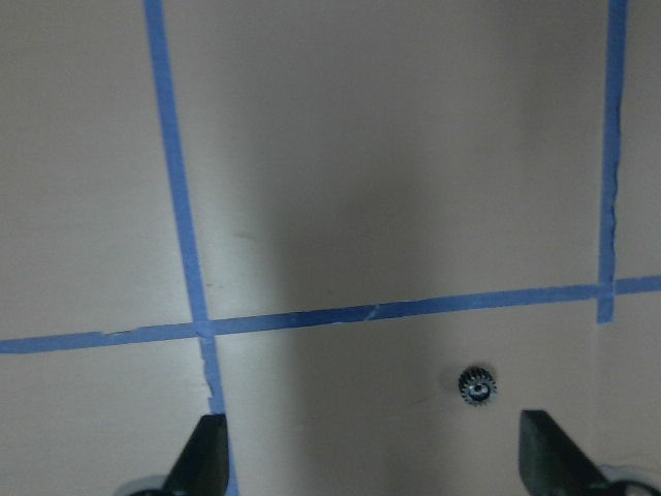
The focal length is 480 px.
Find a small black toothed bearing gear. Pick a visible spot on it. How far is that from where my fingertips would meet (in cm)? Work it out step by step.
Where the fingertips would meet: pixel (370, 421), depth ≈ 16.0 cm
Small black toothed bearing gear: pixel (478, 390), depth ≈ 29.5 cm
Ahead = object depth - fingertip depth = 29.5 - 16.0 = 13.5 cm
Right of the fingertips ≈ 7.7 cm
Down from the fingertips ≈ 2.9 cm
Straight-line distance = √(ahead² + right² + down²) = √(13.5² + 7.7² + 2.9²) = 15.8 cm
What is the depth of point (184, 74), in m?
0.26
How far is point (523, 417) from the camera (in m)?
0.14
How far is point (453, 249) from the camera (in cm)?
28.1
